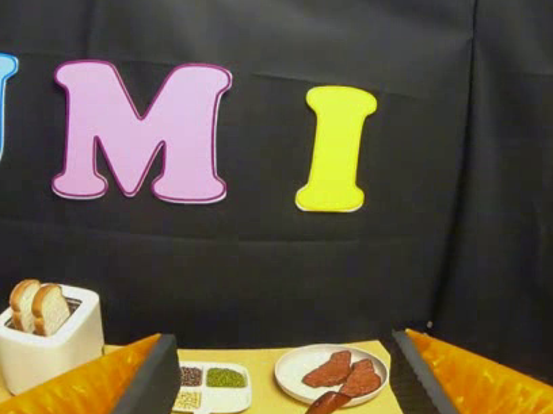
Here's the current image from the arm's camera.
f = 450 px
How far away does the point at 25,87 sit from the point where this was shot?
74.2 cm.

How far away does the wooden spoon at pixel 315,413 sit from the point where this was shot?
43.1 cm.

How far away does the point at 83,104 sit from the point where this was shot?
78.1 cm.

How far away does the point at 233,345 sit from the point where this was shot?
97.5 cm.

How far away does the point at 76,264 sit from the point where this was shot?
85.8 cm.

